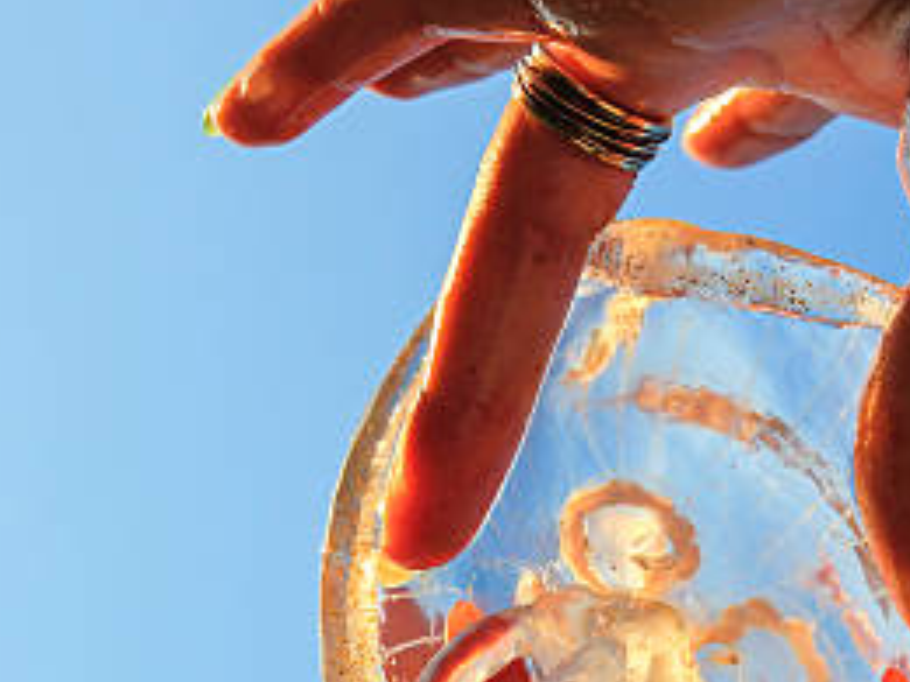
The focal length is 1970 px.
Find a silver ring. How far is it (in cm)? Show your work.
Position in the image: (586, 117)
Edge pixels: (519, 75), (656, 155)
Size in the image = √((656 − 519)² + (155 − 75)²) = 159 px
True size ≈ 2.1 cm
Depth = focal length × true size / size in the image = 1970 × 2.1 / 159 = 26.0 cm
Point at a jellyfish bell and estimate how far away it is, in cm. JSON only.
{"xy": [670, 669], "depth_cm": 27.1}
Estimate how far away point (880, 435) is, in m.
0.234
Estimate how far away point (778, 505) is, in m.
0.268
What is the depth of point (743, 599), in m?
0.267
